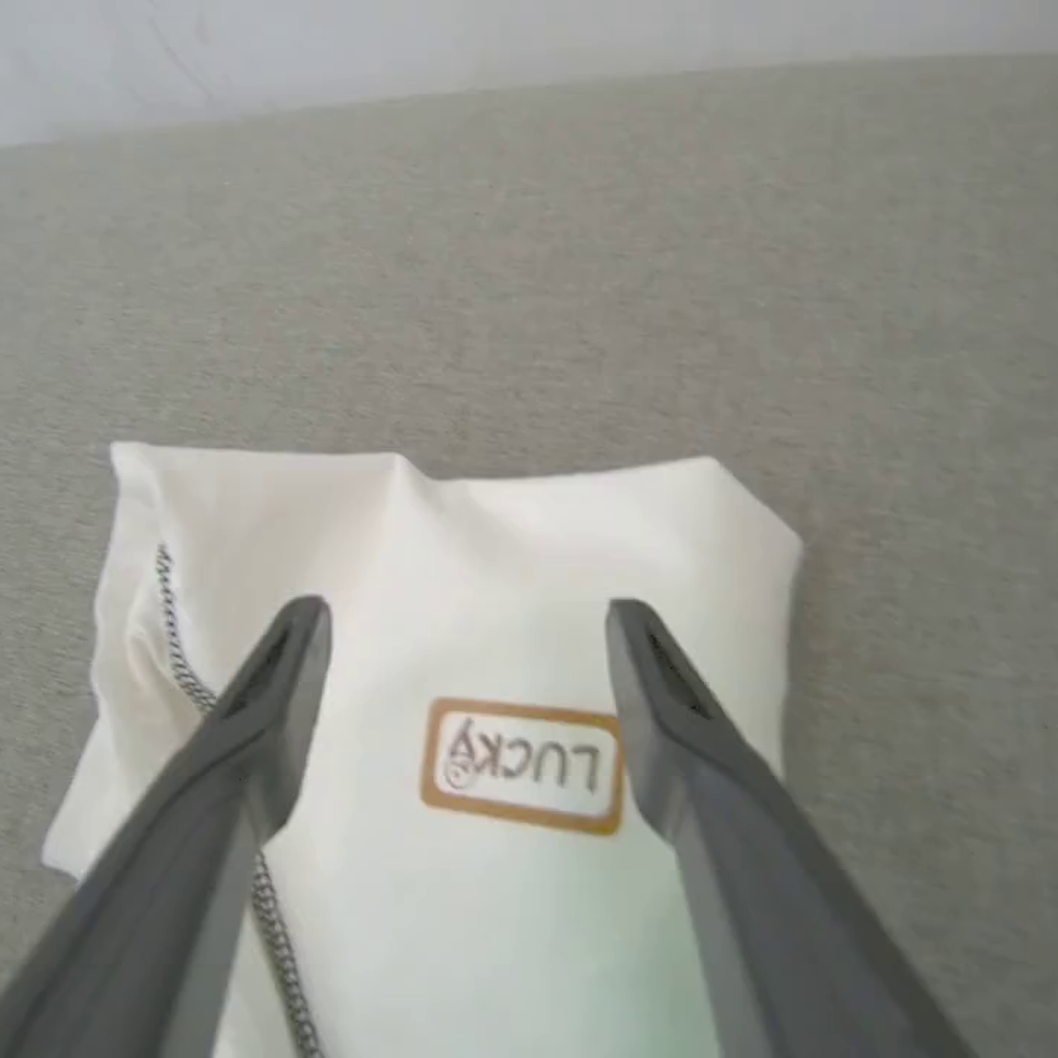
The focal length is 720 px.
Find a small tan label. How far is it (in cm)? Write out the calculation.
Position in the image: (523, 761)
Edge pixels: (517, 822), (534, 707)
Apparent span = sqrt((534 - 517)^2 + (822 - 707)^2) = 116 px
Actual span ≈ 2.2 cm
Distance = focal length * actual span / apparent span = 720 * 2.2 / 116 = 13.7 cm
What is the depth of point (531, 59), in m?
0.433
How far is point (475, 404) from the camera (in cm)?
21.9
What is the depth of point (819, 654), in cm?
16.3
